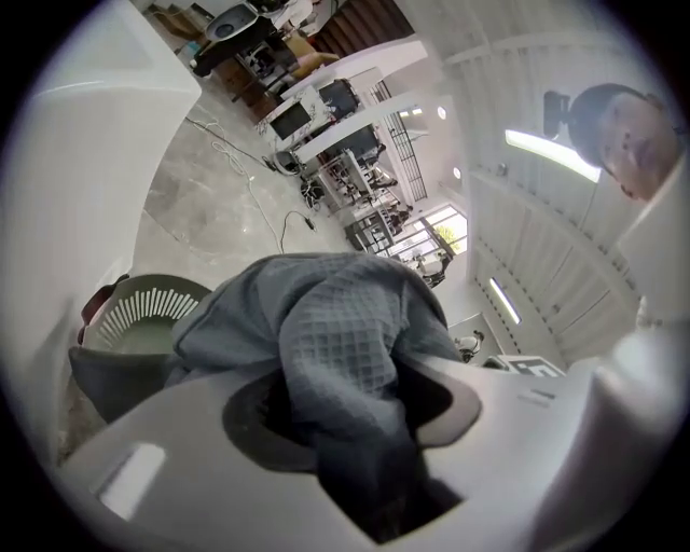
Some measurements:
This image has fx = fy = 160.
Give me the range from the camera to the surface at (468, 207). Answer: Roughly 2.892 m.
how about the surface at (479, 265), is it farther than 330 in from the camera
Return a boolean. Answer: False
